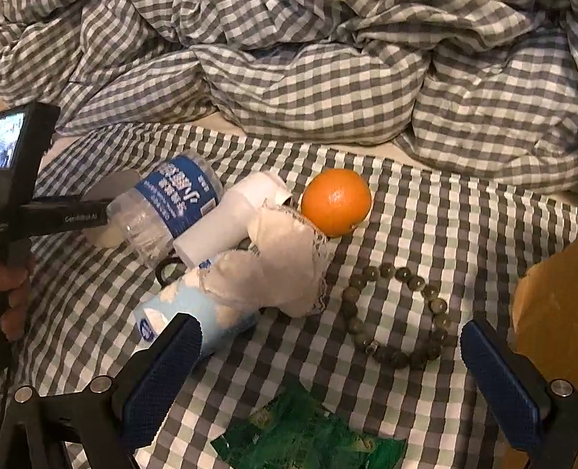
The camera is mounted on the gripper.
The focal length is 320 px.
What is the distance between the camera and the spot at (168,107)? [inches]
It's 14.3 in away.

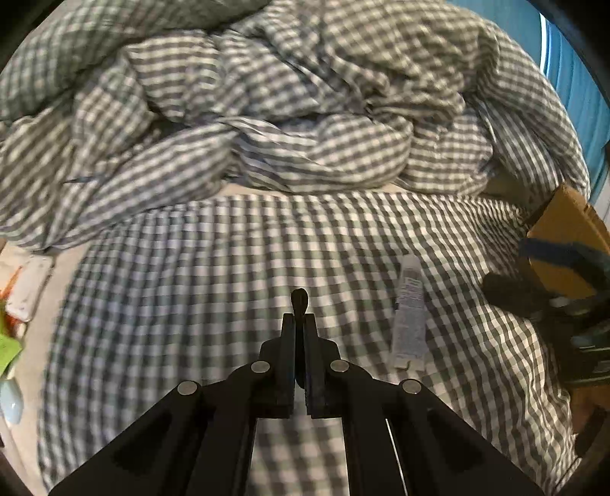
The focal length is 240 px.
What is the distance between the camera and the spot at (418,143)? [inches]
It's 11.3 in away.

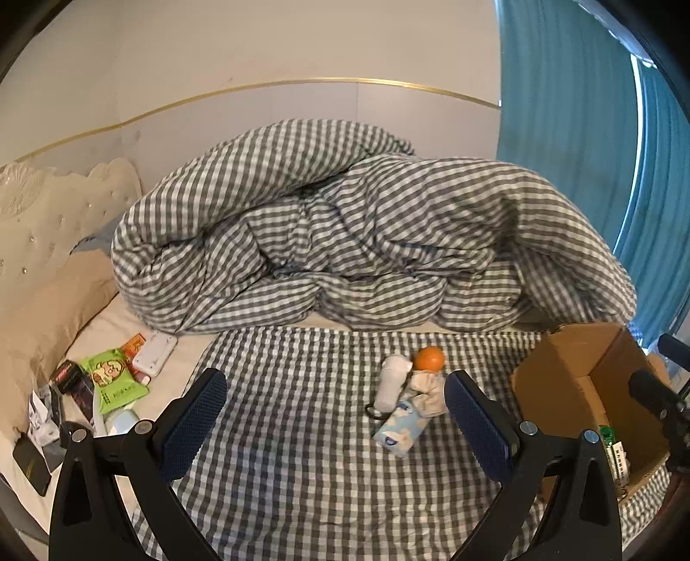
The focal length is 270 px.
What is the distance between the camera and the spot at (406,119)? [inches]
It's 39.4 in away.

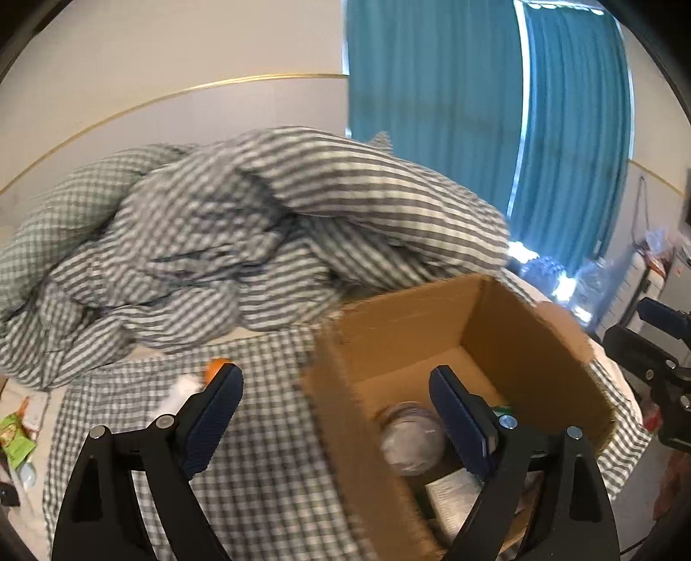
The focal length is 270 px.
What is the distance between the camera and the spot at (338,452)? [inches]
It's 9.6 in away.

